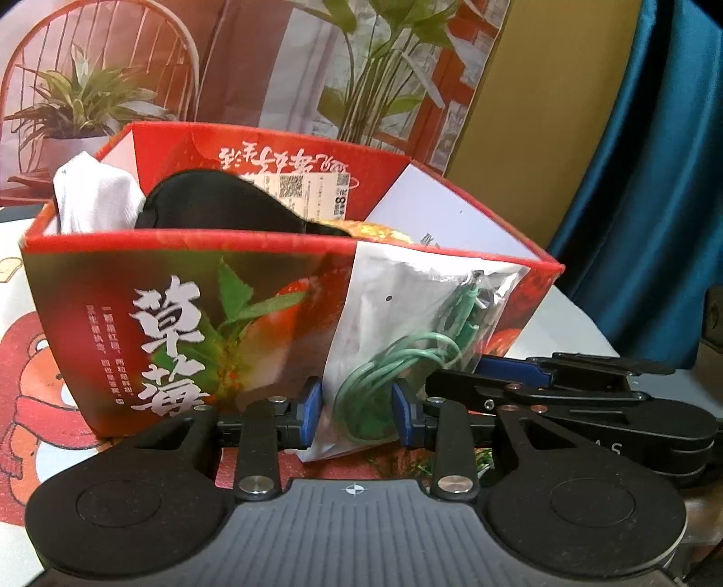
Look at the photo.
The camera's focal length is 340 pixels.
[request] How far is pixel 543,280 from where the picture was taken? In centimeters, please. Format: JSON
[reply] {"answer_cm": 20.0}
[request] How far into the scene is the white cloth @ 95,194, counting from the camera? In centimeters, please. Format: JSON
[reply] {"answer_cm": 9.8}
[request] Depth estimate for the red strawberry box @ 181,289, please. In centimeters, please. Format: JSON
[reply] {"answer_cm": 10.7}
[request] Okay, pixel 408,197 versus pixel 264,80: which one's closer to the camera? Format: JSON
[reply] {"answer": "pixel 408,197"}
